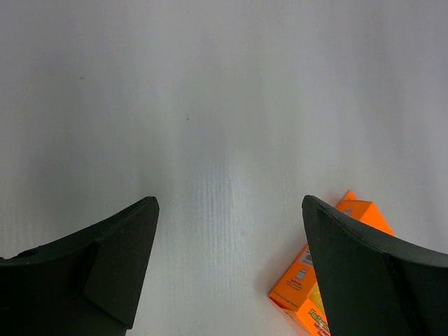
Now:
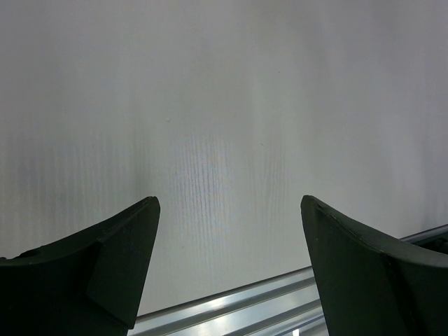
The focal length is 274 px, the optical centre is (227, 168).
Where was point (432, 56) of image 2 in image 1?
out of view
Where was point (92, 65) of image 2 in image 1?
[181, 194]
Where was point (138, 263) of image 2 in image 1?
on the gripper
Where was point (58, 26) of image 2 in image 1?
[154, 165]
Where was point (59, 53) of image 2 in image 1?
[155, 189]
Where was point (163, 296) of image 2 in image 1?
out of view
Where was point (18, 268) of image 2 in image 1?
on the gripper
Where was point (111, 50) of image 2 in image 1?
[196, 178]
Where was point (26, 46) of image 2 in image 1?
[129, 188]
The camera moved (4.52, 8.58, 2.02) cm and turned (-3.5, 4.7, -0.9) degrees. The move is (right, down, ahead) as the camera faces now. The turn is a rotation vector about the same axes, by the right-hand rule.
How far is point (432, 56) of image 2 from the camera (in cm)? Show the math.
Same point in image 1: out of view, so can't triangulate
Depth ≈ 43.9 cm
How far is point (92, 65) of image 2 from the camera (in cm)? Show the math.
Same point in image 1: (181, 194)
Lens distortion: small
Corrected for the turn = (181, 194) rotated by (3.5, -4.7, 0.9) degrees = (157, 177)
Disparity in y = 177 - 65 = 112 px
Pixels from centre = 177 - 168 = 9 px
Depth = (focal length · move down - pixels from centre · move ahead) / disparity = (274 · 8.58 - 9 · 2.02) / 112 = (2350.92 - 18.18) / 112 = 2332.74 / 112 = 20.8 cm
